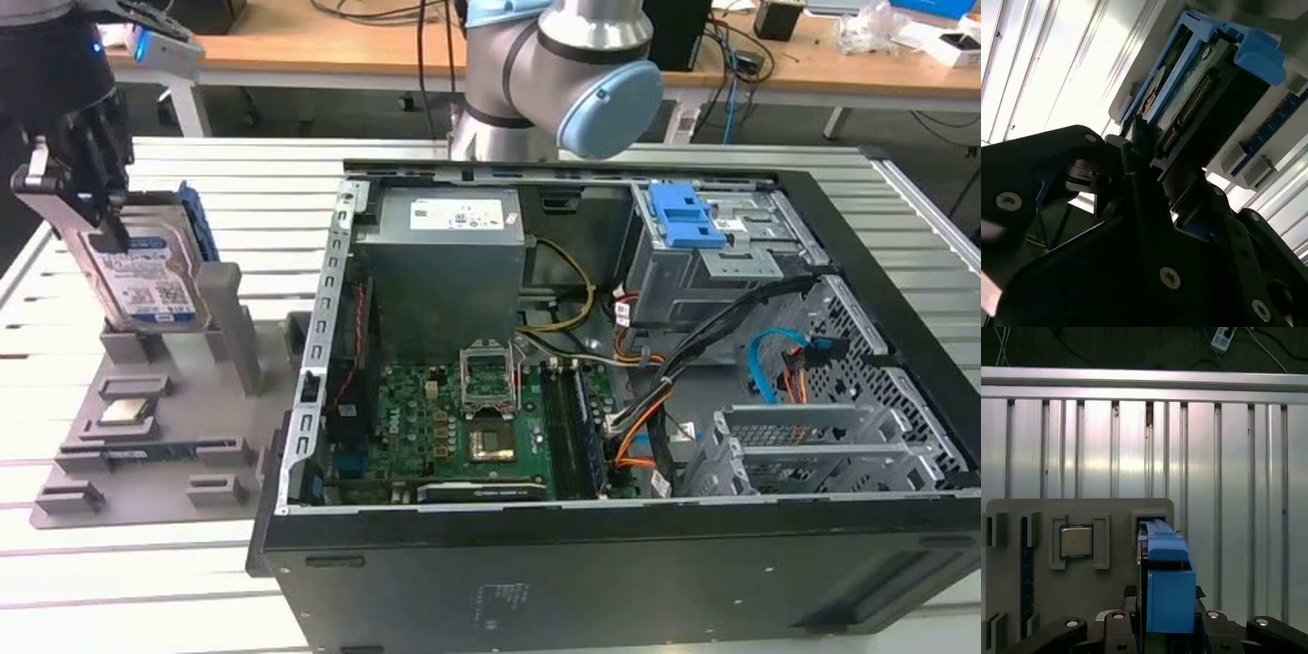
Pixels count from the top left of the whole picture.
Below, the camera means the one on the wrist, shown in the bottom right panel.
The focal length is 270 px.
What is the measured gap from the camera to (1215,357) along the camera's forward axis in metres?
1.206

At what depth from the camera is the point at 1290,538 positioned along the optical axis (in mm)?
317

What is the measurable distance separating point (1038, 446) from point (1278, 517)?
0.959ft

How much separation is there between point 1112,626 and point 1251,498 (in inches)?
10.23

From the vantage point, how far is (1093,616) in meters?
0.294

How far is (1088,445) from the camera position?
312 millimetres

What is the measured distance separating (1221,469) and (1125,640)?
10.14 inches

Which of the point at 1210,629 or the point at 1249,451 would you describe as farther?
the point at 1249,451

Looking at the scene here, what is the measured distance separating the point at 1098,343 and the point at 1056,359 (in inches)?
7.85

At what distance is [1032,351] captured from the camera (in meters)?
1.181

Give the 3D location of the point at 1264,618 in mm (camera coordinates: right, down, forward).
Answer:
(50, 53, 111)

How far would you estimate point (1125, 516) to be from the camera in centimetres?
30.0

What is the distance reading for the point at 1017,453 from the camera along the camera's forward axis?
0.309 meters

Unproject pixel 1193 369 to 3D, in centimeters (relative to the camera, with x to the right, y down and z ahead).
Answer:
(22.0, -54.0, 120.2)

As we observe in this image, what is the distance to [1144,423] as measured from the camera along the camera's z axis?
1.037 feet

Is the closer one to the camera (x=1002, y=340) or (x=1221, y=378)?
(x=1221, y=378)

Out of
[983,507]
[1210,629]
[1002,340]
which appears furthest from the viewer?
[1002,340]

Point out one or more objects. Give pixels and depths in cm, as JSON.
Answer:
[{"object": "blue bracket", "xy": [1166, 586], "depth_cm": 11.4}]
